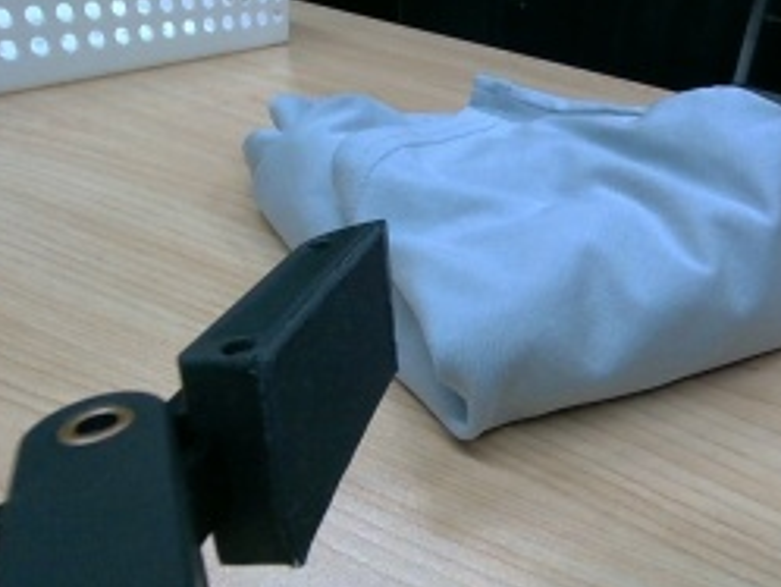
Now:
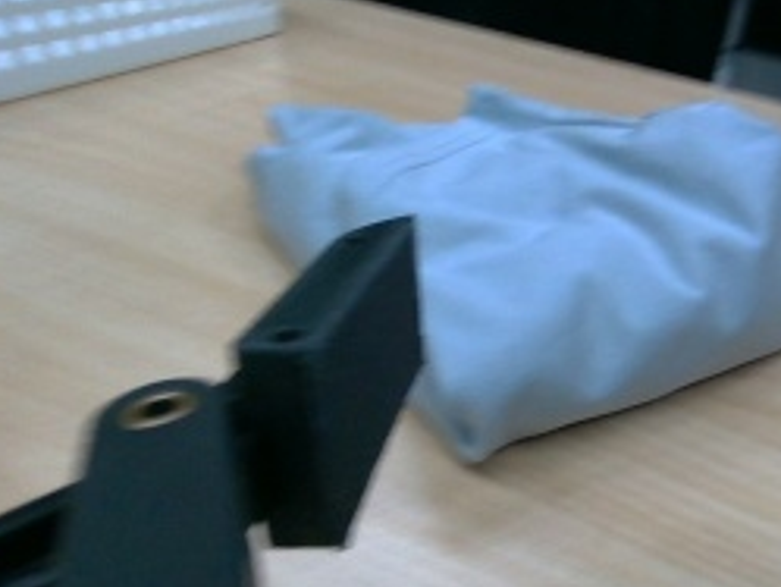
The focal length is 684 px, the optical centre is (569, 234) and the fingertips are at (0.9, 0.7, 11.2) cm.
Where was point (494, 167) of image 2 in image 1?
[497, 150]
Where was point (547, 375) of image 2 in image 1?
[547, 345]
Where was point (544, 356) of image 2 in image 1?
[544, 325]
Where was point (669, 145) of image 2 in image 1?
[679, 126]
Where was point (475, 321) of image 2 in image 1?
[471, 287]
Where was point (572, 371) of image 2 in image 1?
[574, 344]
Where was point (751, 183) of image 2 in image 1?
[763, 162]
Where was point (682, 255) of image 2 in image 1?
[691, 231]
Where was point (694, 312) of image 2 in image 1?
[705, 288]
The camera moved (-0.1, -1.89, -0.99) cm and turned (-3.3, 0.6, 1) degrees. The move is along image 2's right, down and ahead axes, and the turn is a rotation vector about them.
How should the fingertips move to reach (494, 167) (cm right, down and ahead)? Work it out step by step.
In image 1: (497, 150)
Lens distortion: small
Without the rotation = (497, 150) rotated by (3.3, -0.6, -1) degrees = (487, 111)
Disparity in y = 111 - 167 = -56 px
Pixels from centre = 111 - 234 = -123 px
Depth = (focal length × move down - pixels from centre × move ahead) / disparity = (684 × (-1.89) - (-123) × (-0.99)) / (-56) = (-1292.76 - 121.77) / (-56) = -1414.53 / (-56) = 25.3 cm
Right of the camera = (x - centre x) × depth / focal length = (494 - 569) × 25.3 / 684 = -2.8 cm
Down from the camera = (y - centre y) × depth / focal length = (167 - 234) × 25.3 / 684 = -2.5 cm
From the fingertips = (right, down, depth) - fingertips = (-2.8, -2.5, 25.3) - (0.9, 0.7, 11.2) = (-3.7, -3.2, 14.1) cm
If I closed now, would that point be between the fingertips? no
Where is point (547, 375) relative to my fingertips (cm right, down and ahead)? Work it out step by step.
In image 1: (547, 345)
Lens distortion: small
Without the rotation = (547, 345) rotated by (3.3, -0.6, -1) degrees = (542, 305)
Disparity in y = 305 - 375 = -70 px
Pixels from centre = 305 - 234 = 71 px
Depth = (focal length × move down - pixels from centre × move ahead) / disparity = (684 × (-1.89) - 71 × (-0.99)) / (-70) = (-1292.76 - (-70.29)) / (-70) = -1222.47 / (-70) = 17.5 cm
Right of the camera = (x - centre x) × depth / focal length = (547 - 569) × 17.5 / 684 = -0.6 cm
Down from the camera = (y - centre y) × depth / focal length = (375 - 234) × 17.5 / 684 = 3.6 cm
From the fingertips = (right, down, depth) - fingertips = (-0.6, 3.6, 17.5) - (0.9, 0.7, 11.2) = (-1.5, 2.9, 6.3) cm
If I closed now, would that point be between the fingertips? no
